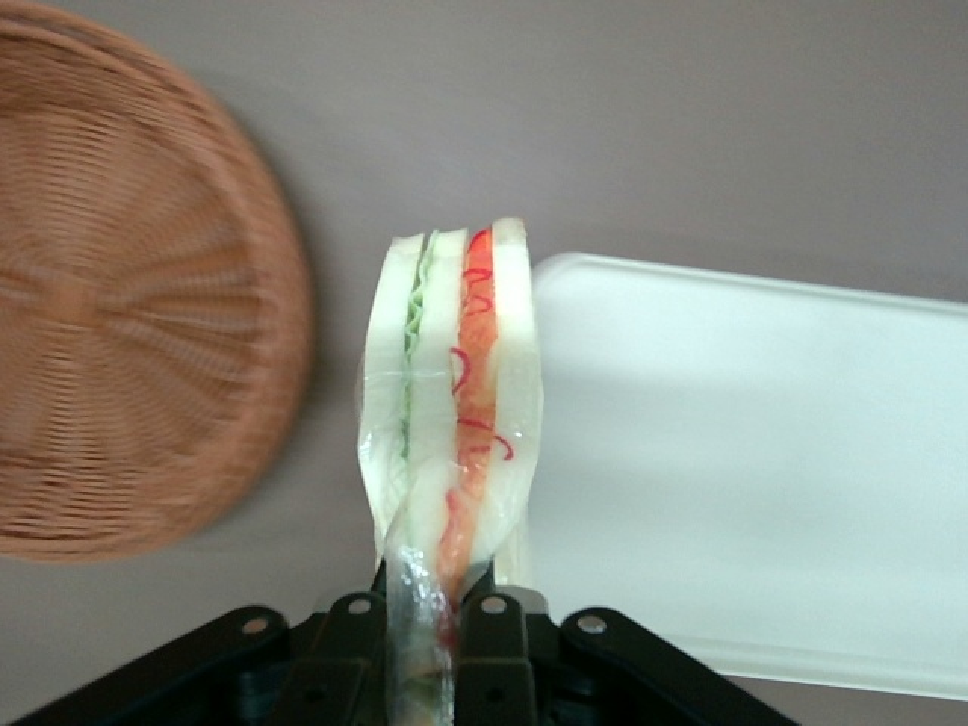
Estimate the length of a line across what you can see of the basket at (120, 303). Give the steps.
Physical size ≈ 25.2 cm
Edge pixels: (157, 58), (157, 545)
Apparent size = 545 − 58 = 487 px
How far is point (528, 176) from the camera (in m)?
0.345
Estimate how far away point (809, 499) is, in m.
0.377
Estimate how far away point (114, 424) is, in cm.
35.8
